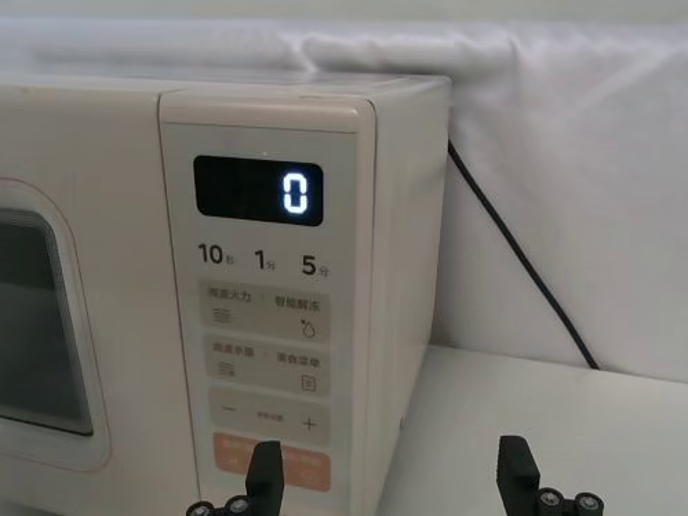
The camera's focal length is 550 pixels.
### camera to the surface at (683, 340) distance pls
approx. 46.5 centimetres

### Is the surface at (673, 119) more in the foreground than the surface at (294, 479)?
no

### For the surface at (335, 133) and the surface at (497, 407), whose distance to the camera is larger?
the surface at (497, 407)

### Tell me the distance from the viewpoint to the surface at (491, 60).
approx. 43.0 centimetres

